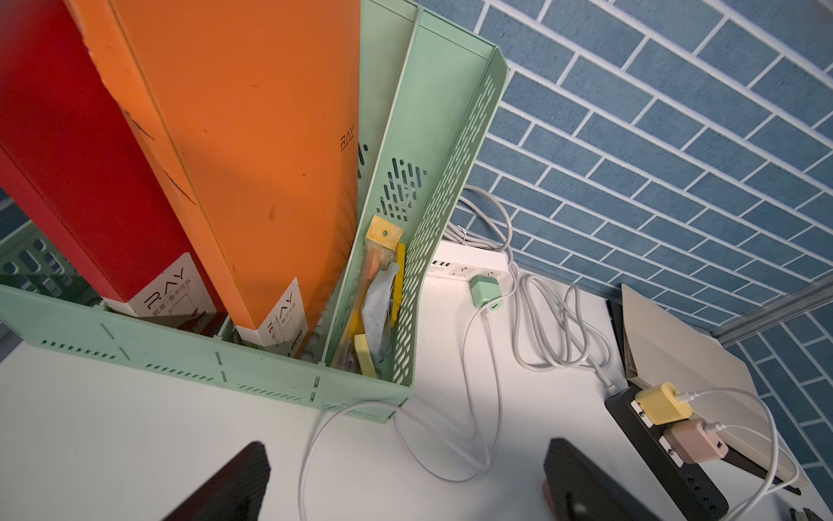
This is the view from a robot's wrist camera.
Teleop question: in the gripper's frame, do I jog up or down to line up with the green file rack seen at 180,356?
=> down
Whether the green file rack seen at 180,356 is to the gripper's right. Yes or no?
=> no
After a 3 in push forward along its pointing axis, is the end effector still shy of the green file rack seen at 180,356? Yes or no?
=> yes
